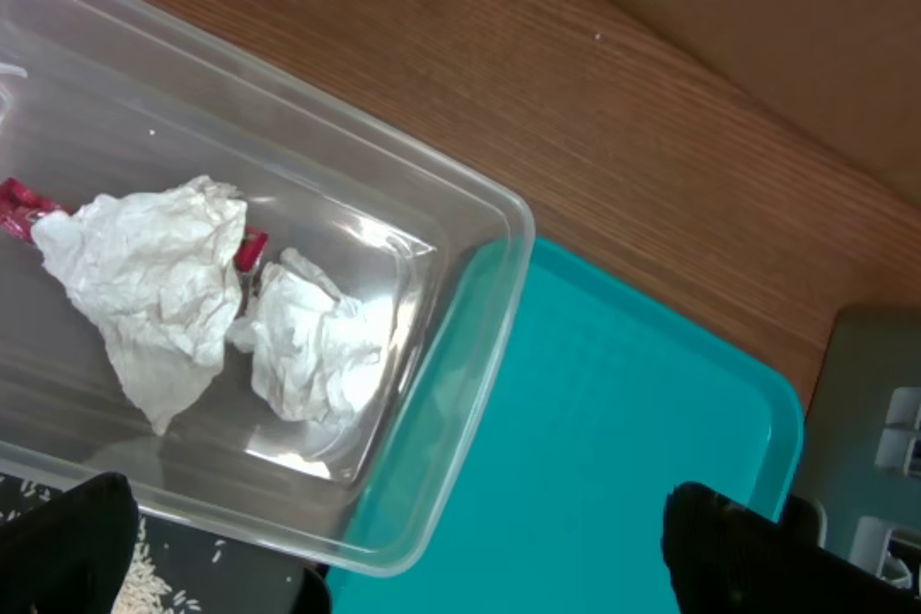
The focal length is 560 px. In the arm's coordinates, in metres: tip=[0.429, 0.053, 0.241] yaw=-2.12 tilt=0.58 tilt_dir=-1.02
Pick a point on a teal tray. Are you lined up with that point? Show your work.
Teal tray: at (633, 410)
Spot straight below the gripper: (285, 391)
Error right in the image ~ 0.249 m
Error up in the image ~ -0.020 m
Image right, in the arm's axes = (cos(yaw), sin(yaw)) = (cos(-2.12), sin(-2.12)) = (-0.522, -0.853)
Image up, in the arm's axes = (-sin(yaw), cos(yaw)) = (0.853, -0.522)
Move = error right * image right + error up * image up = 0.249 * (-0.522, -0.853) + (-0.020) * (0.853, -0.522) = (-0.147, -0.202) m
Goal = tip + move = (0.429, 0.053) + (-0.147, -0.202) = (0.282, -0.149) m
Length of the move = sqrt((-0.147)**2 + (-0.202)**2) = 0.250 m
Lined up (within 0.02 m)? 0.250 >= 0.02, so no
